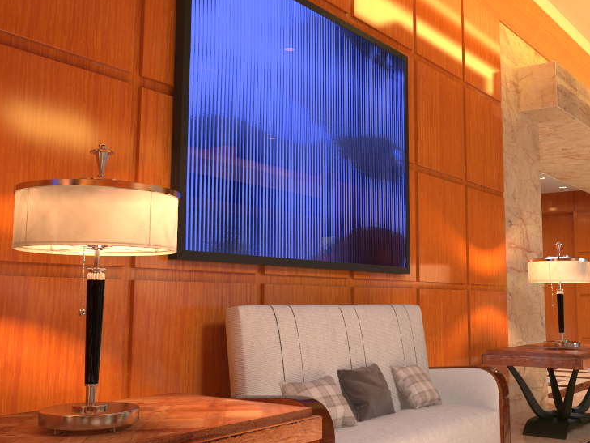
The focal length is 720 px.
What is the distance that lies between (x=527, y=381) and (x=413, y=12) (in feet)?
11.3

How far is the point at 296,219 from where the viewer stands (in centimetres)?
370

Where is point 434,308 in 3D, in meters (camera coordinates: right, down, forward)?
(0.97, 0.60, 4.95)

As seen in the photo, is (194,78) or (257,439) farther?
(194,78)

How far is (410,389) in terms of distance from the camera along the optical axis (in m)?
3.75

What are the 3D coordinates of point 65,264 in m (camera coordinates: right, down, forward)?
(-0.85, 0.16, 2.71)

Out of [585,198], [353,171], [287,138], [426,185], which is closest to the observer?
[287,138]

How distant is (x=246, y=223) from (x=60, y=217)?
1.56 meters

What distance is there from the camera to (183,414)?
228cm

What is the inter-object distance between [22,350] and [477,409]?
240cm

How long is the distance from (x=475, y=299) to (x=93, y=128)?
3.59 meters

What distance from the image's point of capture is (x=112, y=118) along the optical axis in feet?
9.48

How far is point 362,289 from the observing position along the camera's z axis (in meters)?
4.24

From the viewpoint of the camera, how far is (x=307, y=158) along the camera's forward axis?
3.81 meters

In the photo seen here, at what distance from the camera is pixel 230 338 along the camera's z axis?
10.1ft

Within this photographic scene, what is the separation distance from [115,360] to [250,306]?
61 cm

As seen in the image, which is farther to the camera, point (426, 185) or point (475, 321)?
point (475, 321)

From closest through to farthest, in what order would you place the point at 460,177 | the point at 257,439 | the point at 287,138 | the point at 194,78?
the point at 257,439 < the point at 194,78 < the point at 287,138 < the point at 460,177

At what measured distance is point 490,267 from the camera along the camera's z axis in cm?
576

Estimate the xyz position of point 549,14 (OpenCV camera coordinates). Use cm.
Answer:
(276, -224, 759)

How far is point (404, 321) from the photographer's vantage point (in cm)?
405

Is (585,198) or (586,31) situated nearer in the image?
(586,31)

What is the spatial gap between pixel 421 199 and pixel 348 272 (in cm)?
104
